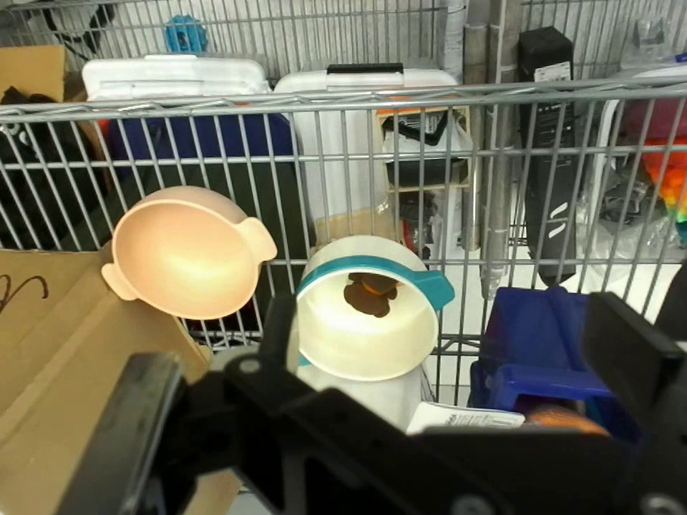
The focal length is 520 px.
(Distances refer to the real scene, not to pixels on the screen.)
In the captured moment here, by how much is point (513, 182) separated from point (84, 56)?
875 mm

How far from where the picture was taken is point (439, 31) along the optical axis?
88.2 cm

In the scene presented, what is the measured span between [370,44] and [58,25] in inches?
23.95

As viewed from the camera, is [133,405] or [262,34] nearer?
[133,405]

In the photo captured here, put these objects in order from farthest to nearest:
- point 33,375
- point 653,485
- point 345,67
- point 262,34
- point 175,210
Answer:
point 262,34 > point 345,67 > point 175,210 > point 33,375 > point 653,485

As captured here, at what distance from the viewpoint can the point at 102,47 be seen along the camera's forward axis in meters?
1.035

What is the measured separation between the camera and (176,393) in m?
0.107

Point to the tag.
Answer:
(465, 416)

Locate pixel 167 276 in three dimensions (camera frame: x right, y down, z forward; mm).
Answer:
(-155, 17, 465)

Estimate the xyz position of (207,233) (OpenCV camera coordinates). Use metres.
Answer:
(-0.116, -0.020, 0.449)

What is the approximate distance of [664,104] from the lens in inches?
30.10

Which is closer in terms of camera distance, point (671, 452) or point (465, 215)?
point (671, 452)

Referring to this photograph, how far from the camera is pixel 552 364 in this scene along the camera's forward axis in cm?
36.9

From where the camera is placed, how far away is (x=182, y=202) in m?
0.392

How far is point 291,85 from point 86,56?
0.520 meters

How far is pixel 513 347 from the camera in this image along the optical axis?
393mm

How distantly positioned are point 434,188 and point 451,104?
0.499 m

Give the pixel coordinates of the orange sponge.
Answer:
[564, 418]

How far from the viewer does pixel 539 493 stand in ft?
0.260
